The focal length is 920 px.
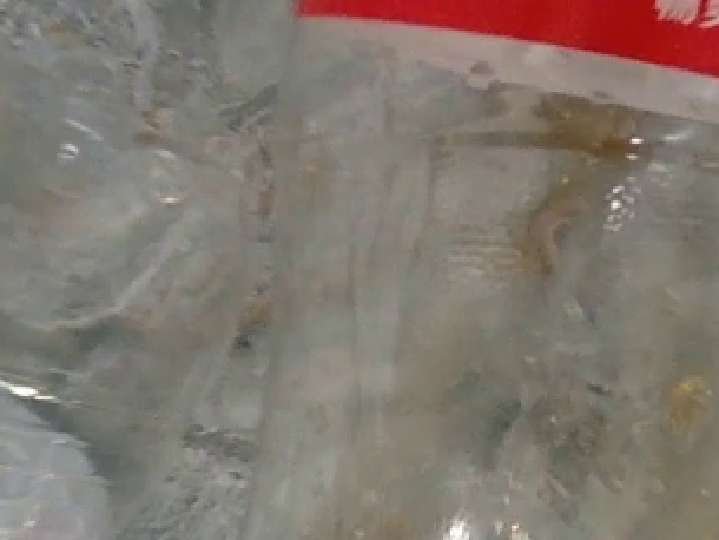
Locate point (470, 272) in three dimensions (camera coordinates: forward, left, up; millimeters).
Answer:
(136, -16, 0)

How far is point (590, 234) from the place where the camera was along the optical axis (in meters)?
0.129

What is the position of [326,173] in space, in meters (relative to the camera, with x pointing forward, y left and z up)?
(0.143, 0.005, 0.015)

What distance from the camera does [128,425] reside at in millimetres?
162

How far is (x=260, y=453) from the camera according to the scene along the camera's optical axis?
0.500ft

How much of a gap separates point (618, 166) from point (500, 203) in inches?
0.68

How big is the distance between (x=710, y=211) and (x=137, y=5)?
97mm

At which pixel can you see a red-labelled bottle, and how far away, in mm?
(585, 298), 130 mm

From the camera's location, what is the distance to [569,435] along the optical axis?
5.22 inches

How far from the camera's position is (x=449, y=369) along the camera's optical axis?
0.455ft

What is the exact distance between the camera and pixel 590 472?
132 mm

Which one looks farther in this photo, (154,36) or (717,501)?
(154,36)

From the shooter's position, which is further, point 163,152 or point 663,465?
point 163,152

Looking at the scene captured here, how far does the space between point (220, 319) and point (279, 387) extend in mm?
15

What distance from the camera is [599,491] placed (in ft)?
0.432

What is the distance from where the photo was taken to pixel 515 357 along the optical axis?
0.135m

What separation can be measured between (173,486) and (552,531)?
0.066 meters
